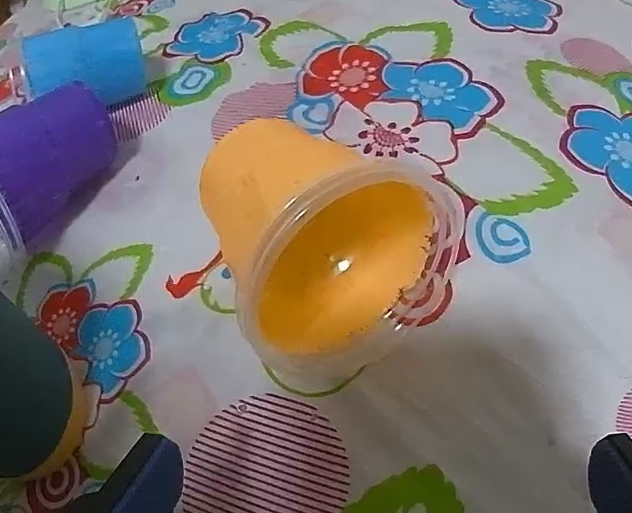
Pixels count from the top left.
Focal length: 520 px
### What's the distance to the table near (556, 360) from the camera position?
A) 17.2 cm
B) 10.8 cm
A)

### What's the distance to the spot at (115, 320) from the camera position?
A) 34.6 cm
B) 20.8 cm
B)

### What's the distance to the spot at (155, 240) from the camera position?
A) 23.3 cm
B) 14.4 cm
A)

### What's the distance to the spot at (435, 173) from the camera position?
A) 14.0 cm
B) 39.9 cm
C) 23.6 cm
C)

